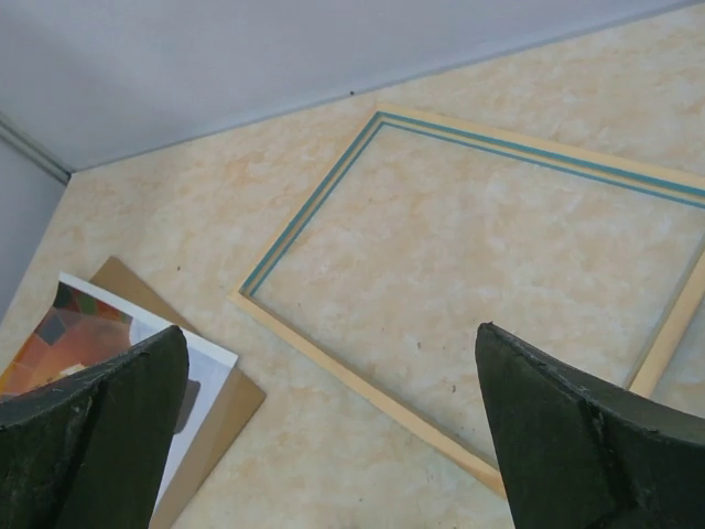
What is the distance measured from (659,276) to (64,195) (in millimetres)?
986

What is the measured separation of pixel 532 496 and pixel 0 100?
3.400 ft

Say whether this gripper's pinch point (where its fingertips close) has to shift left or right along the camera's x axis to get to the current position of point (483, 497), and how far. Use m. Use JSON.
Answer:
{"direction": "right", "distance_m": 0.114}

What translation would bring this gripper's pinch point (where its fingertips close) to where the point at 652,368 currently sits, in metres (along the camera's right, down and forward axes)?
(0.246, 0.062, 0.231)

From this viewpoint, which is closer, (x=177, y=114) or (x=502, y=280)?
(x=502, y=280)

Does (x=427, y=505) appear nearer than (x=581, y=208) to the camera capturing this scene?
Yes

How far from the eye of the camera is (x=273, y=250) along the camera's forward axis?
611 millimetres

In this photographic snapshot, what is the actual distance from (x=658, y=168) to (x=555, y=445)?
46.4 cm

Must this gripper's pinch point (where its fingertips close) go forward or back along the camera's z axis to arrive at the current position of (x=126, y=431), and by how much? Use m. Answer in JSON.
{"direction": "back", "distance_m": 0.047}

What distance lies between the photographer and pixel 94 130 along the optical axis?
870mm

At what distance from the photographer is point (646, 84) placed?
529mm

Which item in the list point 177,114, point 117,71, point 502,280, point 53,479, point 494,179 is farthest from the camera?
point 177,114

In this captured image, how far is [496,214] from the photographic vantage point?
0.52 metres

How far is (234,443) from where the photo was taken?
1.654 feet

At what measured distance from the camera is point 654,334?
1.324 feet

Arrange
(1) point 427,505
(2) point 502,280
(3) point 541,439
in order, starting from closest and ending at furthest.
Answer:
(3) point 541,439 → (1) point 427,505 → (2) point 502,280

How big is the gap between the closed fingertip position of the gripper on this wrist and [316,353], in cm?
35.8

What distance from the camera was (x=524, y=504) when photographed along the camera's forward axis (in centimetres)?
10.9

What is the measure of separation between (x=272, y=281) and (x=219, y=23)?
1.223 ft

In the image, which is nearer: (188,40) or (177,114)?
(188,40)

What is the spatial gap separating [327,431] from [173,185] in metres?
0.51

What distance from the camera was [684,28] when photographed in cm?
54.7

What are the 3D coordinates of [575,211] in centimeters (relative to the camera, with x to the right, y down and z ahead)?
(22.7, -5.4, 48.7)

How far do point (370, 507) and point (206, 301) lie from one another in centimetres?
33.6

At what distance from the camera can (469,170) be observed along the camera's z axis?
0.56m

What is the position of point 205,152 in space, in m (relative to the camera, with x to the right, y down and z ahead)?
(-0.248, -0.188, 0.797)

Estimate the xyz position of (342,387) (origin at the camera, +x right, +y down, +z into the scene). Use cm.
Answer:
(-1.1, 12.6, 48.9)
